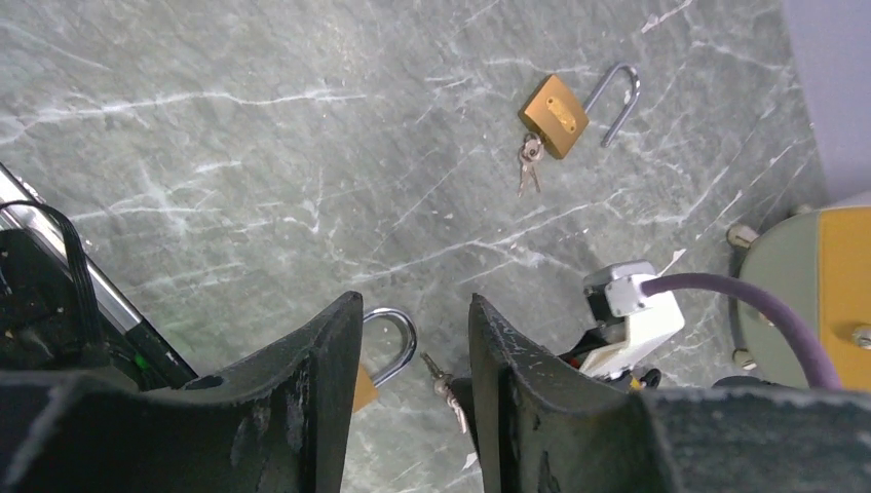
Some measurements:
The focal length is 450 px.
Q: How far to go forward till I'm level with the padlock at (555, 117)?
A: 243 millimetres.
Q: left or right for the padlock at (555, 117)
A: Right.
